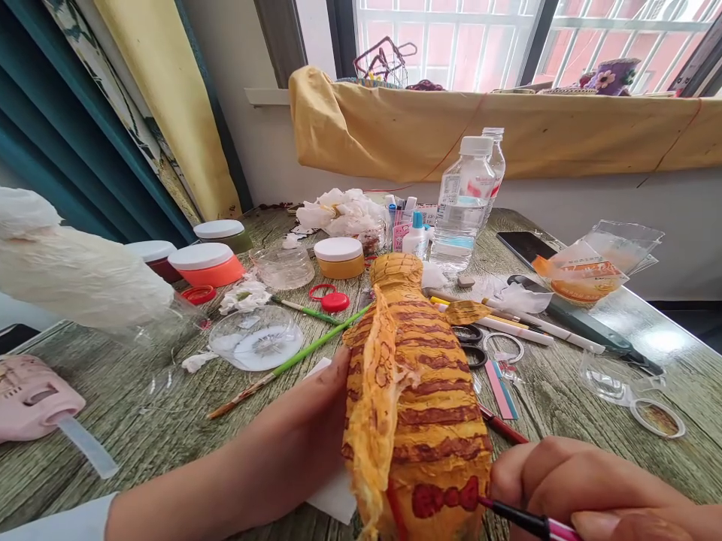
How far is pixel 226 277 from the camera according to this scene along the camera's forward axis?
36.1 centimetres

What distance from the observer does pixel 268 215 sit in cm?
61.4

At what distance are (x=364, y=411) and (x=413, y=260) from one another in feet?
0.43

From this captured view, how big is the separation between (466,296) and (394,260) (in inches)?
6.62

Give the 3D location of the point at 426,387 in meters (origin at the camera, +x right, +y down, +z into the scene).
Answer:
(0.028, 0.066, 0.098)

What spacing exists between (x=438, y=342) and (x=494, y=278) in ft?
0.84

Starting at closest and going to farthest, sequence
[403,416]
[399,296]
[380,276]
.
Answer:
[403,416]
[399,296]
[380,276]

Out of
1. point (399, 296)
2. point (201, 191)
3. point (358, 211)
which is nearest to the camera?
point (399, 296)

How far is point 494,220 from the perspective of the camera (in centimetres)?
51.9

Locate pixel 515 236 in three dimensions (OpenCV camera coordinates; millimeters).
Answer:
(301, -88, 422)

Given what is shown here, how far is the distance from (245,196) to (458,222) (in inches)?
21.29

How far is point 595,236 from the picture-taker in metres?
0.25

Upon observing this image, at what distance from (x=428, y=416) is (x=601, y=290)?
11.84 inches

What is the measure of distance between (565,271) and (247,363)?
35.4 centimetres

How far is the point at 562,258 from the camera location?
0.25 meters

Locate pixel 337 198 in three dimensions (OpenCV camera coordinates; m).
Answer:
(-0.033, -0.146, 0.375)

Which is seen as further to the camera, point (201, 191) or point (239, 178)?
point (239, 178)

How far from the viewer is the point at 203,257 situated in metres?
0.34

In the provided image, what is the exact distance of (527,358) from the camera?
20.7 centimetres

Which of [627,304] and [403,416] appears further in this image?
[627,304]

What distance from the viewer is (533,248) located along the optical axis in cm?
37.5

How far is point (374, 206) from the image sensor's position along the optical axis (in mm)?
374

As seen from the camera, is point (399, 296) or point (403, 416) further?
point (399, 296)
